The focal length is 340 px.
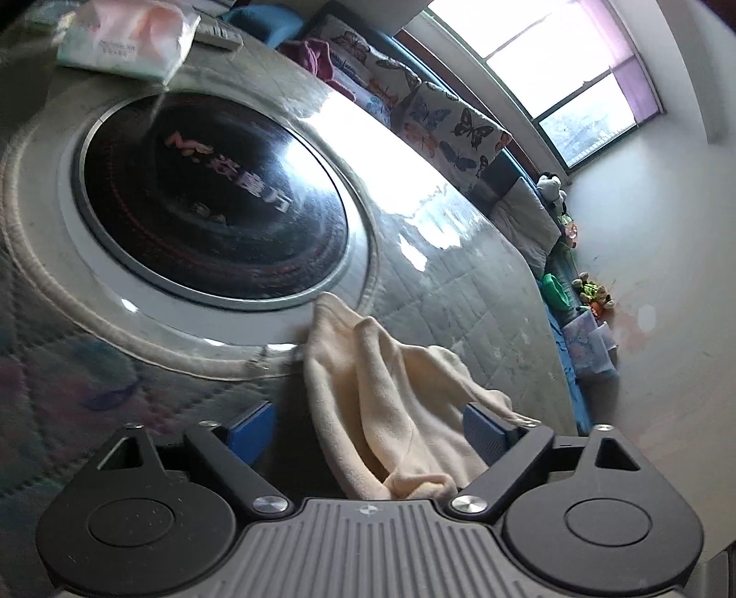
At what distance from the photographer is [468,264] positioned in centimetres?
45.2

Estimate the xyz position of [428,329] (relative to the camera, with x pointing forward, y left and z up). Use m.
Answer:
(0.303, -0.051, -0.004)

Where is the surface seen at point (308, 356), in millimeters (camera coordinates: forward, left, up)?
(185, 34, -18)

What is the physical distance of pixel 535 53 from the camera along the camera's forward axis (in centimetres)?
185.1

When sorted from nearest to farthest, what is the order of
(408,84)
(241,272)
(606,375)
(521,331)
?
(241,272)
(521,331)
(408,84)
(606,375)

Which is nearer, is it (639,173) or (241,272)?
(241,272)

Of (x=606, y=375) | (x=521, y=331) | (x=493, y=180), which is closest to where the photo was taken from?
(x=521, y=331)

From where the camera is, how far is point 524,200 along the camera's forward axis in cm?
200.6

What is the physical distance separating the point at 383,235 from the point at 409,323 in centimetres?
9.7

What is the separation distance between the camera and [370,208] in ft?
1.105

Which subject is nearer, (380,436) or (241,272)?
(380,436)

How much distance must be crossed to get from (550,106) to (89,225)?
3279mm

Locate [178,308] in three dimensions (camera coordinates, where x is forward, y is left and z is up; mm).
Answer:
(158, 100, 8)

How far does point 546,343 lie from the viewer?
1.856 ft

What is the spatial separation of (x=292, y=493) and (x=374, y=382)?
71 mm

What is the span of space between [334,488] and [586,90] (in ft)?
11.194

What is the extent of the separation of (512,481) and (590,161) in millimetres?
3648

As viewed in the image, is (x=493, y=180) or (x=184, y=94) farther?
(x=493, y=180)

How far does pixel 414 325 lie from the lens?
0.957 ft

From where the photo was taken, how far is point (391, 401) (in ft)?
0.553

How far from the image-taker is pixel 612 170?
7.594ft

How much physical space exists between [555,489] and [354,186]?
335mm

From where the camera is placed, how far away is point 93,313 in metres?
0.121
